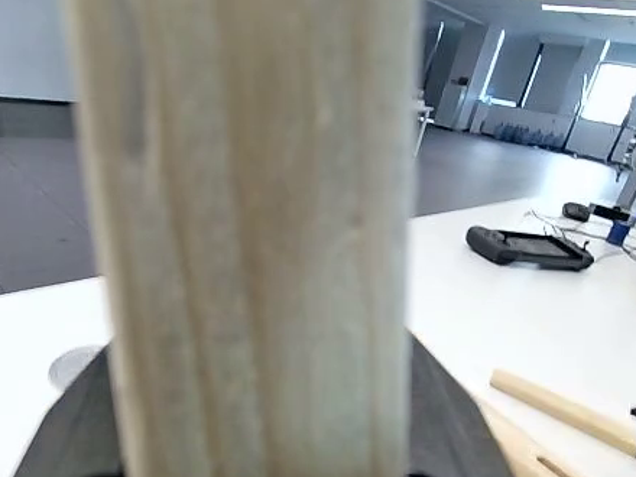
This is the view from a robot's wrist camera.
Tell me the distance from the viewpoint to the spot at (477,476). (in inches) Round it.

approximately 2 inches

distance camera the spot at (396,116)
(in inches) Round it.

approximately 2 inches

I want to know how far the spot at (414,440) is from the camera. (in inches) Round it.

approximately 2 inches

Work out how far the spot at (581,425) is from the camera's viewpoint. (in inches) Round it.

approximately 16 inches

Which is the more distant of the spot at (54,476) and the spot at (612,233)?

the spot at (612,233)

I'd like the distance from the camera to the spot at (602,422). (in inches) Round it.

approximately 15 inches

